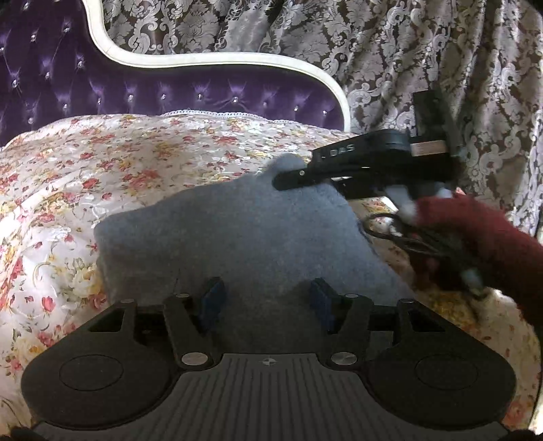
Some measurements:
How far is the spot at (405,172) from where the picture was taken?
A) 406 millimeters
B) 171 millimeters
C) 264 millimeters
B) 171 millimeters
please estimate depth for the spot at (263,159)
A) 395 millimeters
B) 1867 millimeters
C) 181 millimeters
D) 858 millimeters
A) 395 millimeters
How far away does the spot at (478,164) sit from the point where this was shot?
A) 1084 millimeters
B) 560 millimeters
B) 560 millimeters
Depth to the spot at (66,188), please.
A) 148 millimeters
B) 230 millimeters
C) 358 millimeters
B) 230 millimeters
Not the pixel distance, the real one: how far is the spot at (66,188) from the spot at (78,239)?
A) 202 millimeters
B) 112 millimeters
B) 112 millimeters
